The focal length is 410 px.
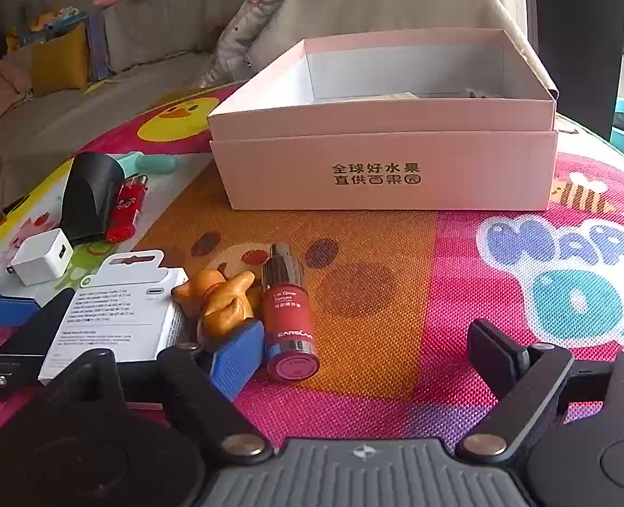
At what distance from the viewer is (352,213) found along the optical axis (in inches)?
9.47

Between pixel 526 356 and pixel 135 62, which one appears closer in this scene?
pixel 526 356

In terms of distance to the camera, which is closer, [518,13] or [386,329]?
[386,329]

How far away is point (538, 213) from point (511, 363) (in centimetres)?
14.0

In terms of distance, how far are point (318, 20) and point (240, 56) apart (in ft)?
0.556

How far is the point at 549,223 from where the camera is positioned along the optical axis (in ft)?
0.649

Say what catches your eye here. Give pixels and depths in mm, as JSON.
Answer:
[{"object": "golden animal figurine", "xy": [221, 297], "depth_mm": 162}, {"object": "open pink box", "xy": [386, 165], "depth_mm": 215}, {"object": "red serum bottle", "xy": [290, 313], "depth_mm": 155}]

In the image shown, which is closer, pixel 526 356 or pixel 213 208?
pixel 526 356

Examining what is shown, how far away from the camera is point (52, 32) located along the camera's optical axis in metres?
1.408

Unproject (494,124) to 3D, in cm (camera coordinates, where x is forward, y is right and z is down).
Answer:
(18.3, 9.0, -6.4)

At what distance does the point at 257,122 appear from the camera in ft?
0.722

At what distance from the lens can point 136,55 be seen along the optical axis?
4.211 feet

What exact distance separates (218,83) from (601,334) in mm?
627

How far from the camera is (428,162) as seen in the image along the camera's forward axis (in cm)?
20.6

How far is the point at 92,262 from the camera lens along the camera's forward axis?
0.259m

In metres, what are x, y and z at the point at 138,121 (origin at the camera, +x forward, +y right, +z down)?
(0.469, -0.226, -0.162)

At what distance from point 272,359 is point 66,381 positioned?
78mm

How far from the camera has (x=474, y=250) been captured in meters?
0.196
